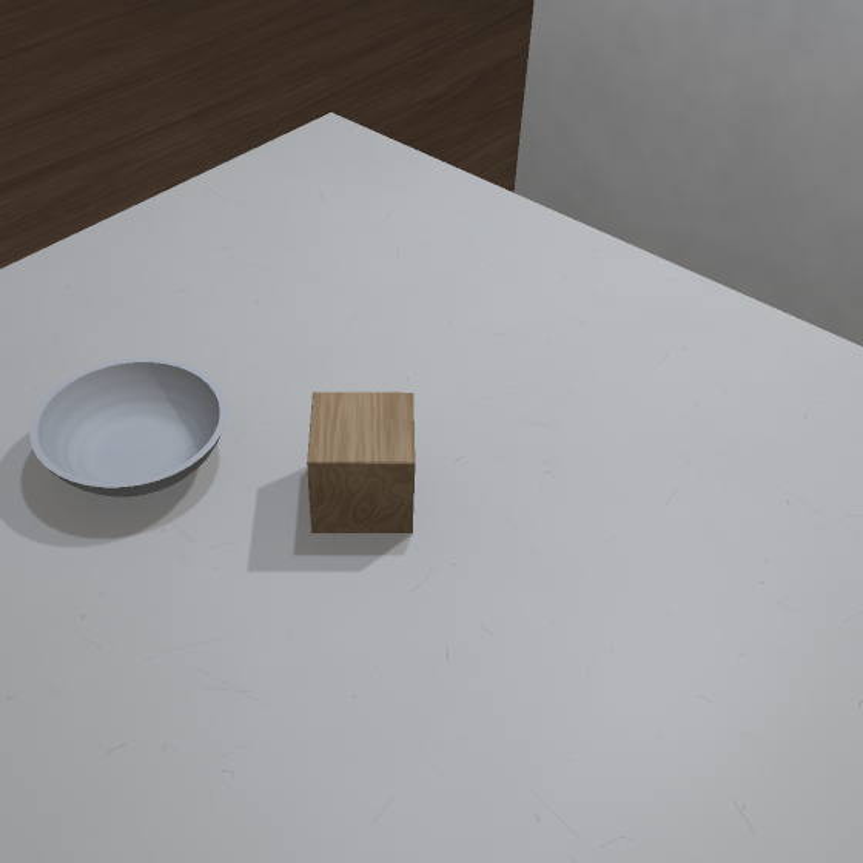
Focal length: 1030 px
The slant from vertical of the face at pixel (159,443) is 90 deg.
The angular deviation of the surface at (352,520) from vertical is 0 deg.
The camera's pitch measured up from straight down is 47 deg.
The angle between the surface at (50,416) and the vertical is 26 deg.
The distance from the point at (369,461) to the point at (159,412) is 0.124 metres.
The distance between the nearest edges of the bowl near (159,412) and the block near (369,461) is 0.038 metres.
